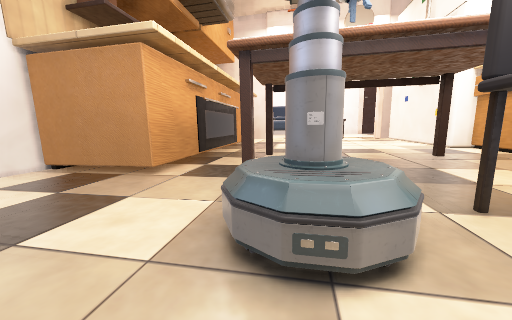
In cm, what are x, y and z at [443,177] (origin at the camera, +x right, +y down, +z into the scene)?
(108.0, 10.1, 123.3)

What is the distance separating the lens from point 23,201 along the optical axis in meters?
0.958

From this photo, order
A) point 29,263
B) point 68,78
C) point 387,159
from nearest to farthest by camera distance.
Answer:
point 29,263
point 68,78
point 387,159

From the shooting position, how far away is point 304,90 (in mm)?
538

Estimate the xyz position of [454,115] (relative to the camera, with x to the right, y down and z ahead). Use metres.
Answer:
(2.356, -0.528, 2.541)

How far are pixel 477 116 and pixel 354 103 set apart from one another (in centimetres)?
419.1

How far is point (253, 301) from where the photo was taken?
0.388 meters

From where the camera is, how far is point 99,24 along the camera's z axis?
6.852 ft

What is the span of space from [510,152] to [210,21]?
3.607m

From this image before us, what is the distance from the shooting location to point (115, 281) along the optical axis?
44.5 cm

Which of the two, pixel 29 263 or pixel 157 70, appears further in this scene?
pixel 157 70

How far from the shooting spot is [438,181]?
115.2cm

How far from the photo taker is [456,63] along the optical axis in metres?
1.578

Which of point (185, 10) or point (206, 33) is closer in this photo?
point (185, 10)

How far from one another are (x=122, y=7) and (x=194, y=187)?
7.760ft

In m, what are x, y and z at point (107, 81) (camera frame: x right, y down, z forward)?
(-1.009, -0.533, 1.454)

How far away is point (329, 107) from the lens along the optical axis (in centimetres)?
53.5

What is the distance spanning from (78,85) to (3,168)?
75.6 cm

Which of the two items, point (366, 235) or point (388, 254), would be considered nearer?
point (366, 235)

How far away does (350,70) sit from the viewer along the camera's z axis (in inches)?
67.86

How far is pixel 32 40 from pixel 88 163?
0.896 metres

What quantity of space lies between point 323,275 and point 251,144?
3.025ft

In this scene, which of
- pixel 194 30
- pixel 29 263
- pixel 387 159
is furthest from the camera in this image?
pixel 194 30
